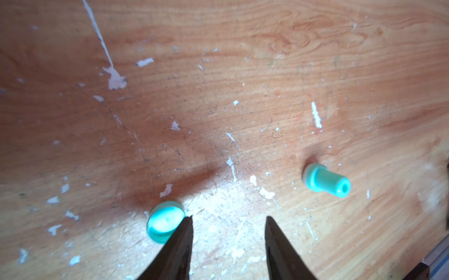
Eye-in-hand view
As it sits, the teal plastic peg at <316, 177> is 0.035m tall.
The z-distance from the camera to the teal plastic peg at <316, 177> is 0.150m.
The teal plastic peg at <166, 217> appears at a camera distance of 0.110m.
